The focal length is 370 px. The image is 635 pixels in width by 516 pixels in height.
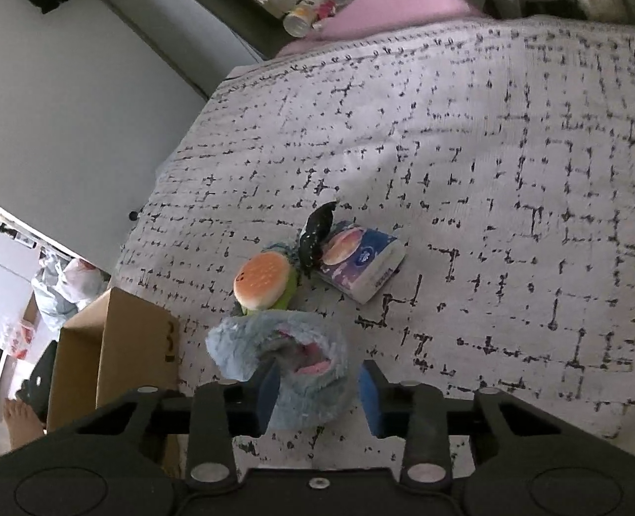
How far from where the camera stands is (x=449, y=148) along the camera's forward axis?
0.297 m

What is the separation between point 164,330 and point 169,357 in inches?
1.13

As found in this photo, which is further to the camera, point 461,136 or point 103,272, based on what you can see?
point 103,272

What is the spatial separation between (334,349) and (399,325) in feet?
0.183

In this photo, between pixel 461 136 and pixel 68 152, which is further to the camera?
pixel 68 152

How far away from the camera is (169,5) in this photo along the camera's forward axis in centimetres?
105.3

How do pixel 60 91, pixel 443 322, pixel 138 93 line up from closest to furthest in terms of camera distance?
pixel 443 322
pixel 60 91
pixel 138 93

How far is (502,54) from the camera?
305 mm

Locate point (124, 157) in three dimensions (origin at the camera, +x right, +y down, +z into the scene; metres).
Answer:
(-0.786, -0.418, 1.327)

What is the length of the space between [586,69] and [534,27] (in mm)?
85

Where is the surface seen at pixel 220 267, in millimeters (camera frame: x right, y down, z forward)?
(-108, 9, 399)

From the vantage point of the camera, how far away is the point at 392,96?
14.69 inches

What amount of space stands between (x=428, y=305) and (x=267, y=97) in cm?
40.0

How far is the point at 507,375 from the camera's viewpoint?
0.194 metres

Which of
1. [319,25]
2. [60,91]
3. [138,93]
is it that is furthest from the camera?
[138,93]

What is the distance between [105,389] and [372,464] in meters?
0.232

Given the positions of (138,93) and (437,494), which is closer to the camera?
(437,494)

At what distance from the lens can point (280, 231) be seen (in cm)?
37.2

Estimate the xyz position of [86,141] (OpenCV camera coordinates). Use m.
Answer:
(-0.893, -0.463, 1.178)

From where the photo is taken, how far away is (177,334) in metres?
0.384

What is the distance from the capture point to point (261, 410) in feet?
0.302

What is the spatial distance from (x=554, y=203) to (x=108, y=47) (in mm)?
1602

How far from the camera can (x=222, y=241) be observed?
0.415m
